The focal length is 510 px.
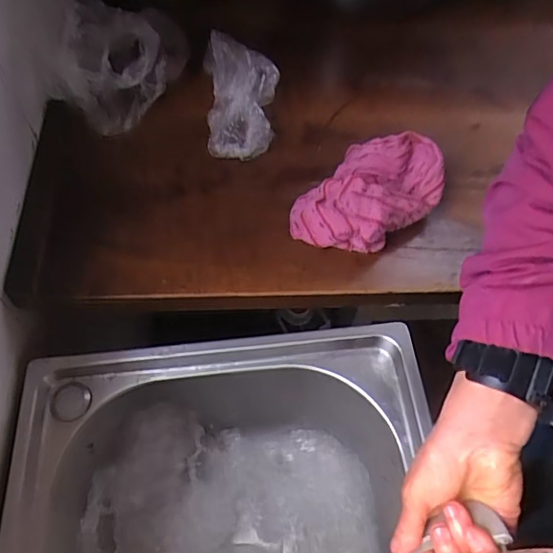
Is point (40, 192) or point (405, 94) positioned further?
point (405, 94)

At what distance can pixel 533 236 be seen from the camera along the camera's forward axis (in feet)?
1.12

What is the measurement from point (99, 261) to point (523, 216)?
37.2 cm

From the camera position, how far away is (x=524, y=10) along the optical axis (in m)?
0.83

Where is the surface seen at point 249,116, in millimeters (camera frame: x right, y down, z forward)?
(-29, -169, 540)

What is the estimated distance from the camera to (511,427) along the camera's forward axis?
1.107 feet

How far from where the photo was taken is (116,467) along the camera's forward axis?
0.55 meters

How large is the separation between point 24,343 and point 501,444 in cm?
42.5

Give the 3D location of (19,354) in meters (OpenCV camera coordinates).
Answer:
(-0.249, 0.075, 0.495)

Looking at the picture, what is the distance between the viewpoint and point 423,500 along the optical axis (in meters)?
0.35

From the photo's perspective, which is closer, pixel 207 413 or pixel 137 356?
pixel 137 356

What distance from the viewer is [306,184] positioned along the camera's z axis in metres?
0.56

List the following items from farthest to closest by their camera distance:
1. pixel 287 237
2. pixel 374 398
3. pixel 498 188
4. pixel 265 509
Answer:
pixel 265 509 > pixel 287 237 > pixel 374 398 > pixel 498 188

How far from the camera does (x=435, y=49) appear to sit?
2.447 ft

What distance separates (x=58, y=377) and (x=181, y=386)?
0.12 metres

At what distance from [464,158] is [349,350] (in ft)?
0.87

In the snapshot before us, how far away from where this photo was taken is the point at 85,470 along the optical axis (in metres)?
0.52

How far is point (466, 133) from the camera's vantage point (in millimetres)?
613

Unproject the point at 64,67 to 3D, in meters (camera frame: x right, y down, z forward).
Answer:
(-0.212, -0.209, 0.512)

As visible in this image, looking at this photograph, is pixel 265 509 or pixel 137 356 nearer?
pixel 137 356

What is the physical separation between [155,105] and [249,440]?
418 mm

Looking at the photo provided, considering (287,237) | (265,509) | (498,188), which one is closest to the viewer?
(498,188)

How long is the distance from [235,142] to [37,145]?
0.22 meters
